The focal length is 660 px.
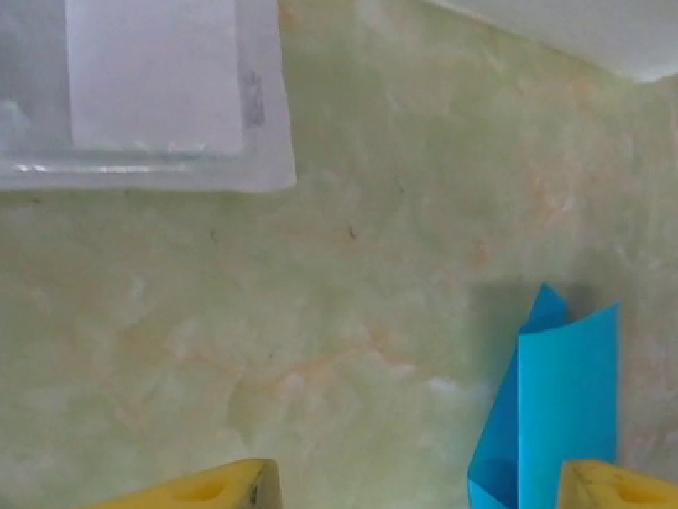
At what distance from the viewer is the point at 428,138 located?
26.9cm

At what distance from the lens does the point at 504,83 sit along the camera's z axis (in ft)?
0.98

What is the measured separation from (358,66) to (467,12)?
0.06 m

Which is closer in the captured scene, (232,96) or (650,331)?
(232,96)

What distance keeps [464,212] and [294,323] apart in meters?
0.09

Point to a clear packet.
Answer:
[93, 27]

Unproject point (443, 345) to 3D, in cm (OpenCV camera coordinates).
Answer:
(4.2, 3.6, 26.3)

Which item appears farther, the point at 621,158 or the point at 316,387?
the point at 621,158

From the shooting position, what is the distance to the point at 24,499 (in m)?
0.18

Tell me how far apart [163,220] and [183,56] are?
0.164 ft

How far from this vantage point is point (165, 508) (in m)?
0.08

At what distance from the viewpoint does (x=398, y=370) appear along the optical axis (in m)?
0.25

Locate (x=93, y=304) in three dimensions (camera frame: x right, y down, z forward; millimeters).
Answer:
(-68, 14, 192)

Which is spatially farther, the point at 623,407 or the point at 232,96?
the point at 623,407

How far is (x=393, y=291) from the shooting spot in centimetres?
25.1

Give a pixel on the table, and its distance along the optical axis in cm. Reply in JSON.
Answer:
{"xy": [378, 262], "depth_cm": 24.9}

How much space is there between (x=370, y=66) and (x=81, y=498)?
17.4cm

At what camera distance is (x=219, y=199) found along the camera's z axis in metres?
0.22

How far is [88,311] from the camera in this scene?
0.19 metres
